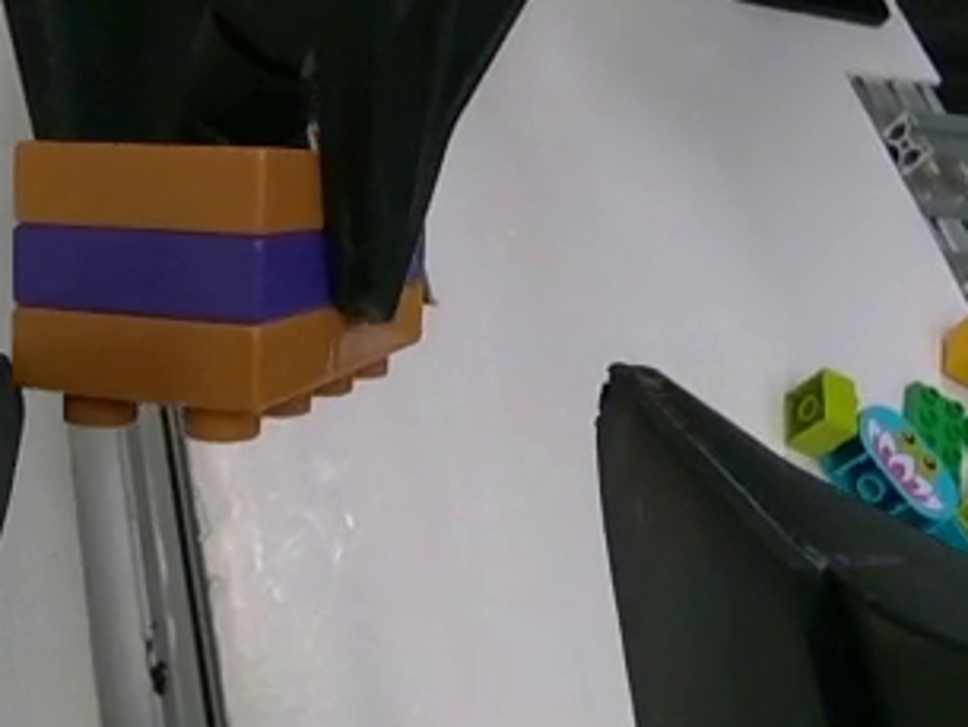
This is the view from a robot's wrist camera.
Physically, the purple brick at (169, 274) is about 3.6cm in length.
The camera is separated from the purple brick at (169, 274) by 14.0cm.
